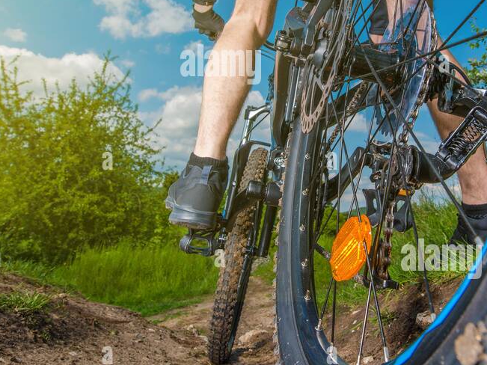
What width must the gripper clear to close on the black cycling shoe seen at x=197, y=197? -> 8.9 centimetres.
Tell me the distance between the camera and the black cycling shoe seen at x=197, y=197. -> 104.5 centimetres.
